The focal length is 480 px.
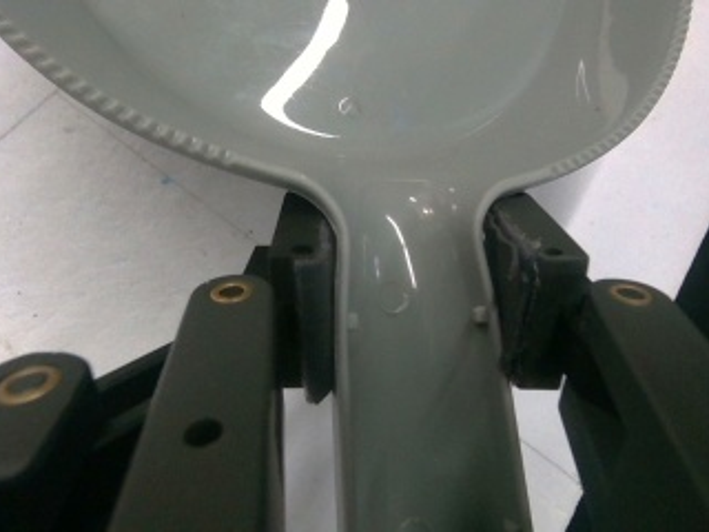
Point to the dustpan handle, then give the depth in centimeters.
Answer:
[424,366], 8.7 centimeters

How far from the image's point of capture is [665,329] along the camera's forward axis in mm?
69

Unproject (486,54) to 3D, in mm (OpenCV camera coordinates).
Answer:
(37, -59, 133)

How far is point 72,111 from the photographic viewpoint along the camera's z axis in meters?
0.145

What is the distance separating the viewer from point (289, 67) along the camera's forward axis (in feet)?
0.395

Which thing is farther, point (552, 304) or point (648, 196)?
point (648, 196)

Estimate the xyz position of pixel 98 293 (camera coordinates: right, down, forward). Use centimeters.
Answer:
(-7.0, 0.8, 13.4)

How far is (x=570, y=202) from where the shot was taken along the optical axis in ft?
0.542

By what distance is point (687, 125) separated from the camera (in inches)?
7.16

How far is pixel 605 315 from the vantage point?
0.073 meters

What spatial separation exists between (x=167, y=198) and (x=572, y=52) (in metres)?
0.125

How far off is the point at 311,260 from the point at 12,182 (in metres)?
0.108

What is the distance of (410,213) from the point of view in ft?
0.330

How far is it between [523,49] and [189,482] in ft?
0.448

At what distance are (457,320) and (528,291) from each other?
0.050 feet

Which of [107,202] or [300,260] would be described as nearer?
[300,260]

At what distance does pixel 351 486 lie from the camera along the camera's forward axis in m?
0.081

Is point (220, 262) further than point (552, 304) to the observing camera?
Yes
